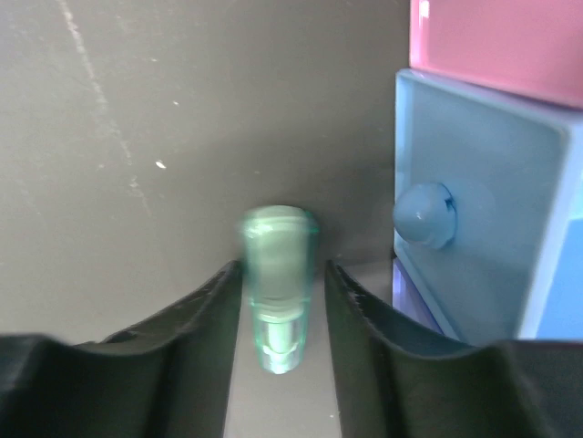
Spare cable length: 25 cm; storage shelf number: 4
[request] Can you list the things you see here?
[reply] I see two dark gripper fingers, a small translucent greenish object, a grey surface, and pink, blue and purple plastic containers.
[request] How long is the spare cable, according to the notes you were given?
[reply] 25 cm
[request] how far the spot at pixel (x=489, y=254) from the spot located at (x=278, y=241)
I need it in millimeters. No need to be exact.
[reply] That's roughly 73 millimetres.
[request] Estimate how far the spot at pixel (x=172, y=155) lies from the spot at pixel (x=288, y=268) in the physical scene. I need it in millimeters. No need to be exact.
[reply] Close to 60 millimetres.
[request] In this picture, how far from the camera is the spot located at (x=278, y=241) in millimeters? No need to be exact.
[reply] About 134 millimetres.
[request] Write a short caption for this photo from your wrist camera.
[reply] A gripper reaches down over a small object on a dark surface beside some colourful plastic bins.
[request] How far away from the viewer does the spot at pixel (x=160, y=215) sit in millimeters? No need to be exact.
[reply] I'd say 137 millimetres.
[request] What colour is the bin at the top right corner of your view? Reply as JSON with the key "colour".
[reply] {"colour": "pink"}
